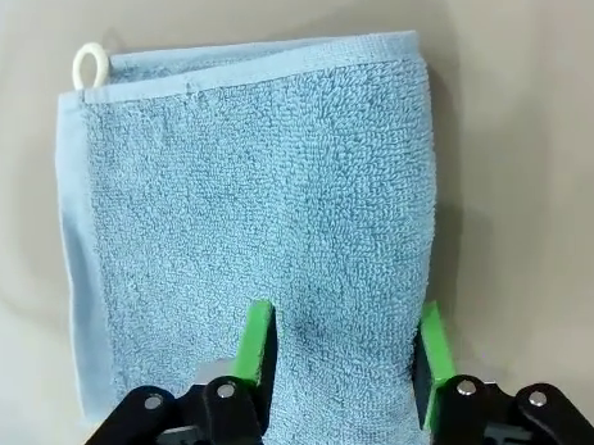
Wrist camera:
What's the depth to the towel @ <258, 219> in m?

roughly 0.163 m

What distance separates point <168, 28> from the camera in m?

roughly 0.188 m

Which is further off, point <199, 294> or point <305, 176>?

point <199, 294>

what is distance of point <253, 418> to the camera
Measure in m.

roughly 0.095 m

point <1, 49> further from lens than point <86, 27>
(Y/N)

Y

Say the depth of point <404, 80>. Measure in m.

roughly 0.124 m

